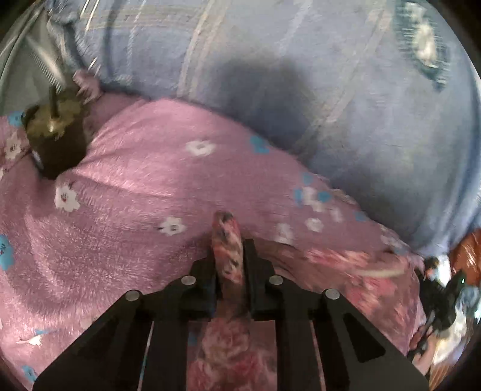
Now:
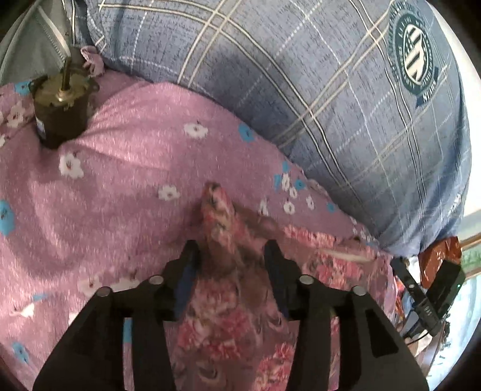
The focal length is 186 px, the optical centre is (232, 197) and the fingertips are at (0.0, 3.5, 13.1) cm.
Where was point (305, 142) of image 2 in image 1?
[325, 147]
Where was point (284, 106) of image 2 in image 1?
[296, 110]
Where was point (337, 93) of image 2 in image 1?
[352, 89]
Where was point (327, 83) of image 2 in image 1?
[340, 78]
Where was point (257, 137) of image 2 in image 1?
[271, 149]
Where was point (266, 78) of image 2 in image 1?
[272, 81]
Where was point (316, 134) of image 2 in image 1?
[335, 138]
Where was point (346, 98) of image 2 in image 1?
[363, 93]
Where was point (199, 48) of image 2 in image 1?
[194, 58]
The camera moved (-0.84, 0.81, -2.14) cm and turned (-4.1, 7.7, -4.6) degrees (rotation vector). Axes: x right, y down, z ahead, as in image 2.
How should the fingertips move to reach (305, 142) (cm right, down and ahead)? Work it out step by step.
In image 1: (325, 147)
Lens distortion: too large to triangulate
Depth by eye ~ 23.2 cm
Right of the camera ~ 9.9 cm
Down from the camera ~ -7.5 cm
From the fingertips = (right, down, depth) - fingertips = (9.9, -7.5, 23.2) - (0.0, 3.5, 13.1) = (9.9, -11.0, 10.1) cm
Is that point where the fingertips would close? no
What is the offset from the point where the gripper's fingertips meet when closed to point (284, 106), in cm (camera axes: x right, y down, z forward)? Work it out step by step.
In image 1: (296, 110)
Lens distortion: too large to triangulate
Depth by eye ~ 20.1 cm
Right of the camera ~ 6.3 cm
Down from the camera ~ -11.1 cm
From the fingertips = (right, down, depth) - fingertips = (6.3, -11.1, 20.1) - (0.0, 3.5, 13.1) = (6.3, -14.6, 7.0) cm
Is that point where the fingertips would close? no
